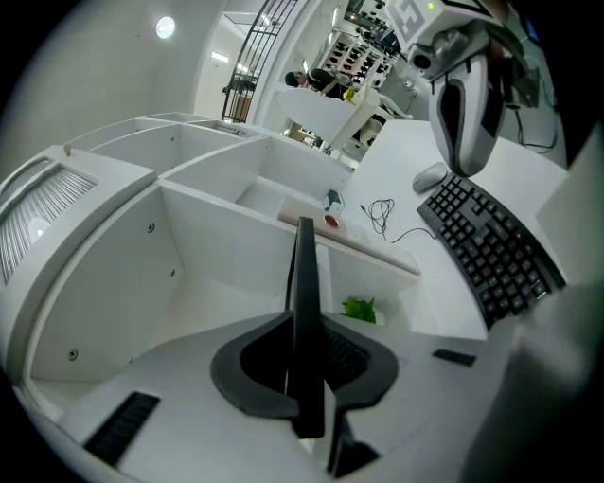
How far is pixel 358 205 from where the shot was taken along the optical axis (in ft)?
2.043

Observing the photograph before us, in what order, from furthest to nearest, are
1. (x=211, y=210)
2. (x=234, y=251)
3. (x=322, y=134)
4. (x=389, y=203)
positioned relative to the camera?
(x=322, y=134)
(x=389, y=203)
(x=234, y=251)
(x=211, y=210)

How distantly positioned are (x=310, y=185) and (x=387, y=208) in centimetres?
52.4

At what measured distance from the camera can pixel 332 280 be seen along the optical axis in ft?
0.826

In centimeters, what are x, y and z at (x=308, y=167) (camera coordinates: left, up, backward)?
(-3.5, 42.4, -75.9)

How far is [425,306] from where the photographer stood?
220mm

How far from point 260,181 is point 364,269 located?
2.548 ft

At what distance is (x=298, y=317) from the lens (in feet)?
0.289

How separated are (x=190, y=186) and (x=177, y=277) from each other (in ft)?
0.632

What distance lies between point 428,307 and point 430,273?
7.1 cm

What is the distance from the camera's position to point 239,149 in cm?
37.7

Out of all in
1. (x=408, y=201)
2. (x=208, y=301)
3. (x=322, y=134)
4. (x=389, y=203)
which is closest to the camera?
(x=208, y=301)

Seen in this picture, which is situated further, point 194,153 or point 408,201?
point 194,153

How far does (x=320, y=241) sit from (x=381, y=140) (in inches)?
29.02

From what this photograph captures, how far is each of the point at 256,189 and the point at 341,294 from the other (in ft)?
2.176

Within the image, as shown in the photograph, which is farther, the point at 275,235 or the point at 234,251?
the point at 234,251

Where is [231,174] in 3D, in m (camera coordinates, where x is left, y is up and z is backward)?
(0.225, 0.213, -0.405)

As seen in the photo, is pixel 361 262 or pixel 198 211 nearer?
pixel 198 211

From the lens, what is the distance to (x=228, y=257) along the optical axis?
0.223m

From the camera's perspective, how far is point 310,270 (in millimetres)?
112

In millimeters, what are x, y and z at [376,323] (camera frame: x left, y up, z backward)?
(-161, -178, -265)

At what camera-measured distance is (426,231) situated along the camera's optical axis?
276 millimetres

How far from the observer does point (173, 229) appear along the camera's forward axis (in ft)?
0.608
